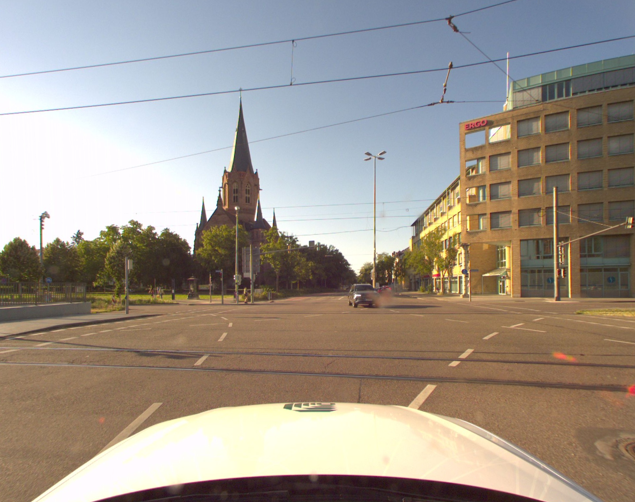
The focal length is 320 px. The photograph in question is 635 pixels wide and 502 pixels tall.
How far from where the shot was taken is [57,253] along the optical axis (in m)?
74.3

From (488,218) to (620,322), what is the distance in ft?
100

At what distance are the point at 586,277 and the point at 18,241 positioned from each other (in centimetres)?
6756

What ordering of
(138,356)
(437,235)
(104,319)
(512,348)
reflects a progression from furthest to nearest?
(437,235) → (104,319) → (512,348) → (138,356)

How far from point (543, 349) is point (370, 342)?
12.5 feet

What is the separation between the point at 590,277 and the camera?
120ft

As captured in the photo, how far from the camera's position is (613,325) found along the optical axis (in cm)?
1110

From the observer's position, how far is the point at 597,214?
32.8 meters

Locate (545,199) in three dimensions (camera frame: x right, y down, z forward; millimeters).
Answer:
(25876, -5653, 38156)

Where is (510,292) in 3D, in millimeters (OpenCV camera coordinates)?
(26681, 5807, 44866)

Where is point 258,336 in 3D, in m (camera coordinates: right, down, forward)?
(-1.78, 2.50, 9.09)

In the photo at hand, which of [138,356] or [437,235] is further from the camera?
[437,235]

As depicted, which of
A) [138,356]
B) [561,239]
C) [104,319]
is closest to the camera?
[138,356]

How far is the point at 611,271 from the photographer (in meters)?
36.0

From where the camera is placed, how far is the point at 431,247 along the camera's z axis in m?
51.7

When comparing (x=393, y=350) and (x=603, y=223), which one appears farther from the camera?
(x=603, y=223)

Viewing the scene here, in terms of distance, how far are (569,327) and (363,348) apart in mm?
7859

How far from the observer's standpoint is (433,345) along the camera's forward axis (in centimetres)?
769

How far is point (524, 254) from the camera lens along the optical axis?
41012 millimetres

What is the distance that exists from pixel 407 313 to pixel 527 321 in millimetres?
6321

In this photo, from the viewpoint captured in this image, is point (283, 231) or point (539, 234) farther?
point (283, 231)

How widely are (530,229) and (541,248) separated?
260 inches

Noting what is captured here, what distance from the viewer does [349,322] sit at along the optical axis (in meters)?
12.8
